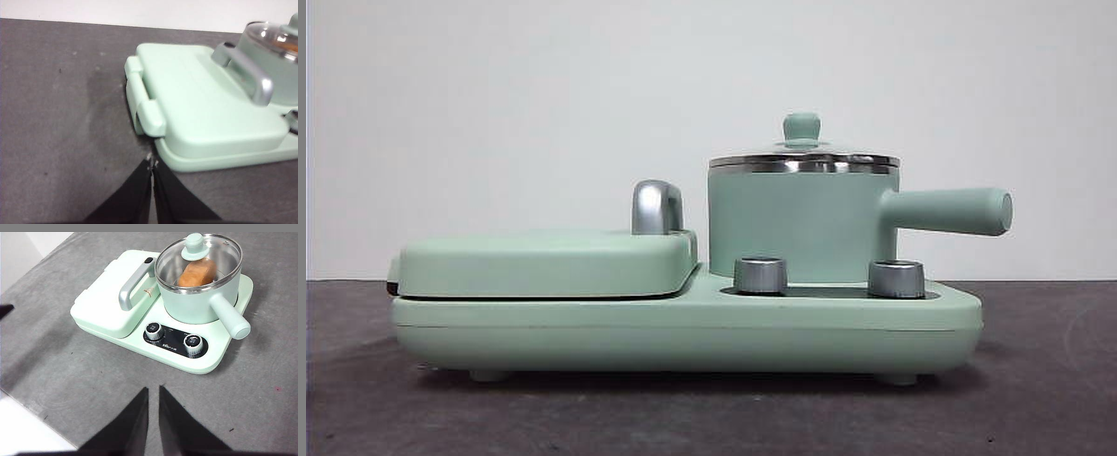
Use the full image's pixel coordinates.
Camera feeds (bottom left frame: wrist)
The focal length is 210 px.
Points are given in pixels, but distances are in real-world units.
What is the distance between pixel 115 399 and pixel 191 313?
226 millimetres

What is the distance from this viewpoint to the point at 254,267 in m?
0.545

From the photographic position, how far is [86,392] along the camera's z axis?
1.468ft

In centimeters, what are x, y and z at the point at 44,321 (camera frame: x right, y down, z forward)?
(-31.9, -6.5, 62.4)

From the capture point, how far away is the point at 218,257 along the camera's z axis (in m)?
0.401

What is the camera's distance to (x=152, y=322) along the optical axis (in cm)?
41.9

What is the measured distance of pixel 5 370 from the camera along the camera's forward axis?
0.543 meters

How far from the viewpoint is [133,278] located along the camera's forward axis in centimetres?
43.2

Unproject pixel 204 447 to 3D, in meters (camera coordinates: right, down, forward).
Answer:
(0.017, 0.033, 0.067)

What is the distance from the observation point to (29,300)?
0.712 metres

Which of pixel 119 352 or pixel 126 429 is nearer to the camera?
pixel 126 429

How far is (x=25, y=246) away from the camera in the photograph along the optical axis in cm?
134.6

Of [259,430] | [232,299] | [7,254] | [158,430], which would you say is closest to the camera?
[259,430]

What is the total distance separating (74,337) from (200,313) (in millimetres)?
342

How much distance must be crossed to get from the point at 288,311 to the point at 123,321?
346 millimetres

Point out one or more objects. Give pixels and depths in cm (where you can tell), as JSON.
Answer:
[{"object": "glass lid", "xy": [199, 260]}, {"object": "small steamer", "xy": [198, 302], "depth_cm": 36.4}, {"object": "orange-brown potato", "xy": [197, 272], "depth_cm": 37.6}]

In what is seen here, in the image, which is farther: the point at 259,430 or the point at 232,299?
the point at 232,299

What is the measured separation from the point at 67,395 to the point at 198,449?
17.42 inches
